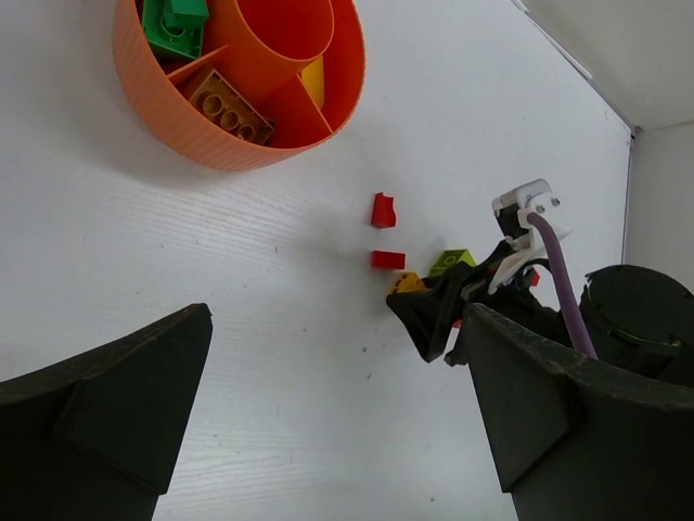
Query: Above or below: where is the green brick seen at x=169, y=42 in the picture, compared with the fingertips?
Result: Above.
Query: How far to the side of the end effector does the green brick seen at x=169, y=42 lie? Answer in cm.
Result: Left: 9.0cm.
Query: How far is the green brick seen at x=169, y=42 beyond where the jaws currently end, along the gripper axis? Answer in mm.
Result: 154mm.
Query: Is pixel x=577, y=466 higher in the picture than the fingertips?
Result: No.
